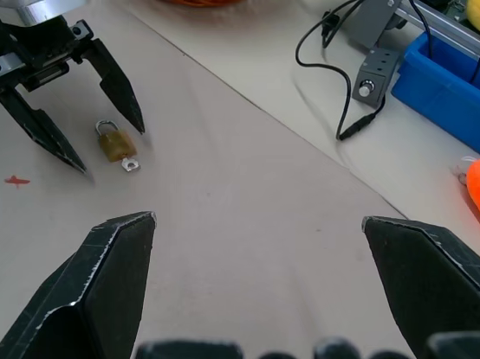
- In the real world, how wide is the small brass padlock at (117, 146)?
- About 0.024 m.
